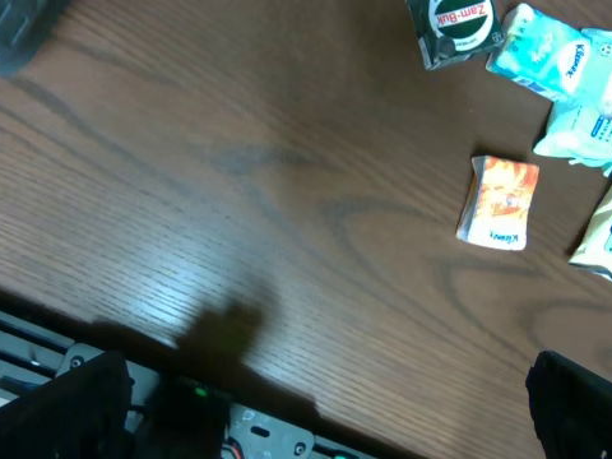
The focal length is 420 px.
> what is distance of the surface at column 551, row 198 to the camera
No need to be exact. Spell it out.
thirty-seven centimetres
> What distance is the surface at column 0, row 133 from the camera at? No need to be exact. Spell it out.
thirty-two centimetres
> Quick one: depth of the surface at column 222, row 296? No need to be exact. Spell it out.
thirty-four centimetres
